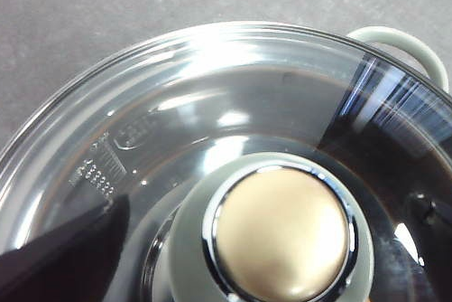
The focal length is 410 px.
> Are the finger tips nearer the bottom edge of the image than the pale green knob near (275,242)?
no
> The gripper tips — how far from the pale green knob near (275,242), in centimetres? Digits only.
1.5
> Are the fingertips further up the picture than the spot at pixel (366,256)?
yes
